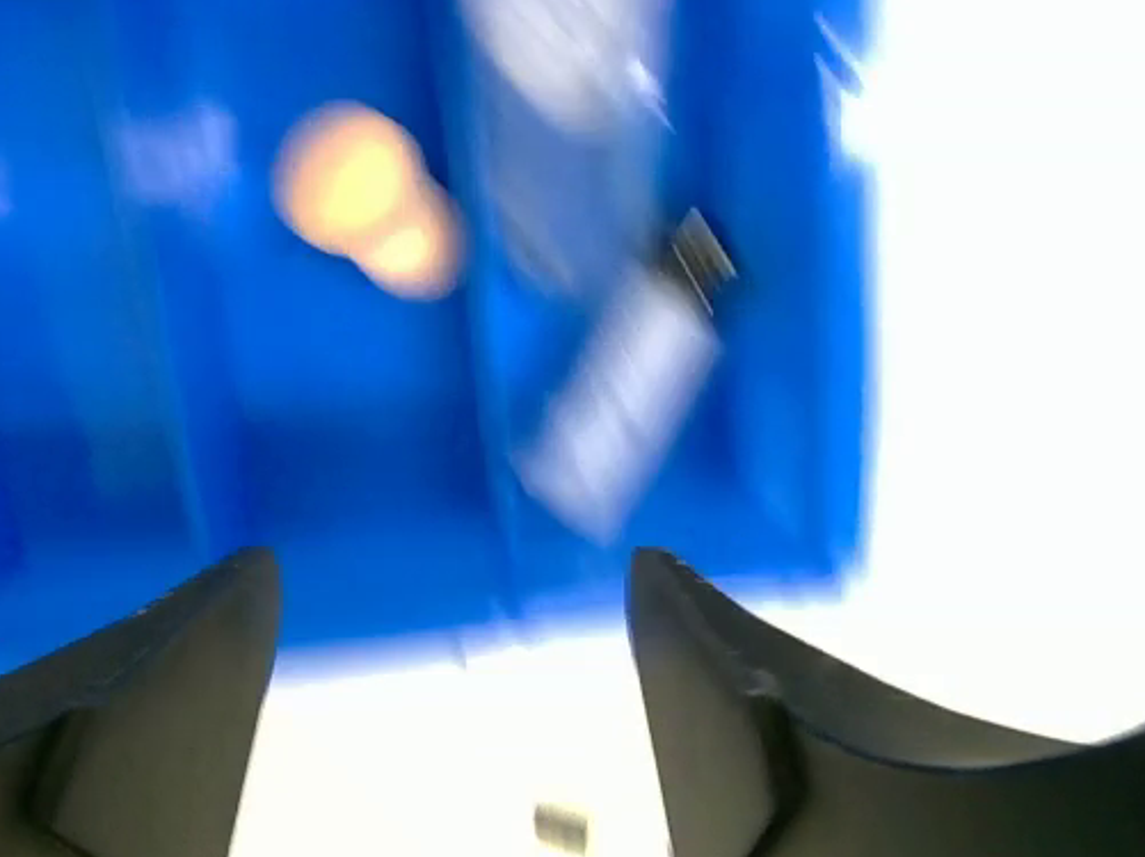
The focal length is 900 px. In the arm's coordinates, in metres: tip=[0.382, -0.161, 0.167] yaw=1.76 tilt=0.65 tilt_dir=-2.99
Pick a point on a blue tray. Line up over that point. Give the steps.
Blue tray: at (55, 373)
Going straight down, the gripper lands at: (453, 411)
Gap right in the image ≈ -0.128 m
Gap up in the image ≈ 0.014 m
Image right, in the arm's axes = (cos(yaw), sin(yaw)) = (cos(1.76), sin(1.76)) = (-0.188, 0.982)
Image up, in the arm's axes = (-sin(yaw), cos(yaw)) = (-0.982, -0.188)
Move = gap right × image right + gap up × image up = -0.128 × (-0.188, 0.982) + 0.014 × (-0.982, -0.188) = (0.010, -0.128) m
Target = tip + move = (0.382, -0.161) + (0.010, -0.128) = (0.392, -0.289) m
Distance to move = √(0.010² + (-0.128)²) = 0.128 m
Already lined up (within 0.02 m)? 0.128 ≥ 0.02, so no
